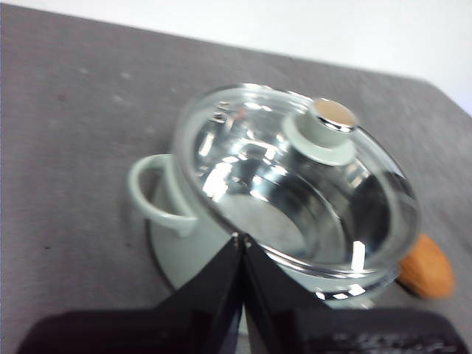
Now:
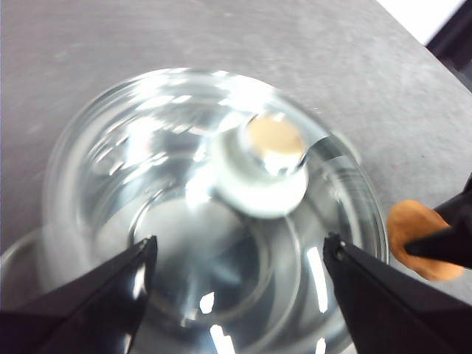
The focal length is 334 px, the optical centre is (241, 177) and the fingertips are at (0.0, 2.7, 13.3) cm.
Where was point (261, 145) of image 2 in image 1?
[325, 116]
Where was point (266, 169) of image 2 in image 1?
[328, 125]
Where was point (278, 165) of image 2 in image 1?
[336, 124]
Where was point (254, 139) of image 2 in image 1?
[320, 112]
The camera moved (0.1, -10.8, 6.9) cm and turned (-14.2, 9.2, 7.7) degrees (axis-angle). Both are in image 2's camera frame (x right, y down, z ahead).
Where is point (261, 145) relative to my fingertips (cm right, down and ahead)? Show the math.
In image 1: (325, 116)
Lens distortion: small
With the camera's turn undone = (325, 116) rotated by (14.2, -9.2, -7.7) degrees = (259, 19)
Disparity in y = 19 - 145 = -126 px
Pixels from centre = 19 - 177 = -158 px
Depth = (focal length * move down - pixels from centre * move ahead) / disparity = (334 * (-10.8) - (-158) * 6.9) / (-126) = (-3607.2 - (-1090.2)) / (-126) = -2517 / (-126) = 20.0 cm
Right of the camera = (x - centre x) * depth / focal length = (261 - 241) * 20.0 / 334 = 1.2 cm
Down from the camera = (y - centre y) * depth / focal length = (145 - 177) * 20.0 / 334 = -1.9 cm
From the fingertips = (right, down, depth) - fingertips = (1.2, -1.9, 20.0) - (0.0, 2.7, 13.3) = (1.2, -4.6, 6.7) cm
Would closing now pinch that exact spot? no
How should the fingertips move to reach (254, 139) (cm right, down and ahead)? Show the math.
In image 1: (320, 112)
Lens distortion: small
With the camera's turn undone = (320, 112) rotated by (14.2, -9.2, -7.7) degrees = (254, 15)
Disparity in y = 15 - 139 = -124 px
Pixels from centre = 15 - 177 = -162 px
Depth = (focal length * move down - pixels from centre * move ahead) / disparity = (334 * (-10.8) - (-162) * 6.9) / (-124) = (-3607.2 - (-1117.8)) / (-124) = -2489.4 / (-124) = 20.1 cm
Right of the camera = (x - centre x) * depth / focal length = (254 - 241) * 20.1 / 334 = 0.8 cm
Down from the camera = (y - centre y) * depth / focal length = (139 - 177) * 20.1 / 334 = -2.3 cm
From the fingertips = (right, down, depth) - fingertips = (0.8, -2.3, 20.1) - (0.0, 2.7, 13.3) = (0.8, -5.0, 6.8) cm
Would closing now pinch that exact spot? no
